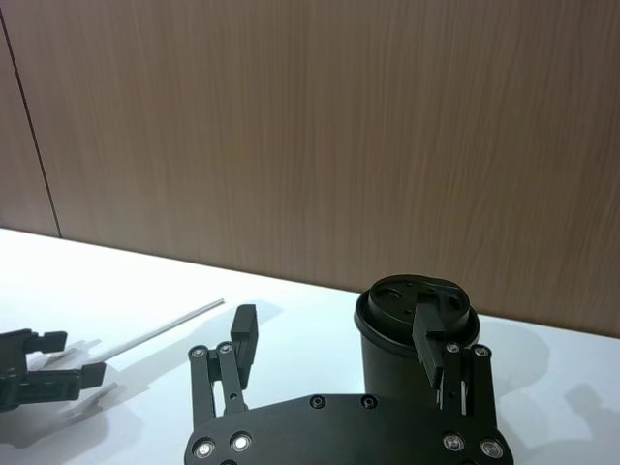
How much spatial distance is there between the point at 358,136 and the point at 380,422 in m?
0.350

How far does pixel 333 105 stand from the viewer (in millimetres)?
413

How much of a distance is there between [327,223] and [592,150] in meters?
0.277

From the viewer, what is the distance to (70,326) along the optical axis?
1.386ft

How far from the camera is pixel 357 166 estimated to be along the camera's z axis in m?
0.430

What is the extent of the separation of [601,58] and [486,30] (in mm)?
98

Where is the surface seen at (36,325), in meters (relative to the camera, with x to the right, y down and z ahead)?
(-0.310, 0.105, 0.425)

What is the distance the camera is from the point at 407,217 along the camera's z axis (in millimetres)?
435

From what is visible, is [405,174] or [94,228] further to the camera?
[94,228]

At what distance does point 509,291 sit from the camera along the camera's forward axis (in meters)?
0.430

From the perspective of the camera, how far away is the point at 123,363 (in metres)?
0.369

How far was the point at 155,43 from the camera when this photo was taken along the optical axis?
44.9 cm

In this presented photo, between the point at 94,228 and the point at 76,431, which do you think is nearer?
the point at 76,431

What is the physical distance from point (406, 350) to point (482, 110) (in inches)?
10.00

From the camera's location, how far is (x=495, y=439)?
0.103 metres

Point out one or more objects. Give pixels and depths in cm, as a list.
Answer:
- cup (387,361): 25.8 cm

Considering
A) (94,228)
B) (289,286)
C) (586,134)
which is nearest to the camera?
(586,134)

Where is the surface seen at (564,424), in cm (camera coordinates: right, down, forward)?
(20.8, 15.9, 31.1)
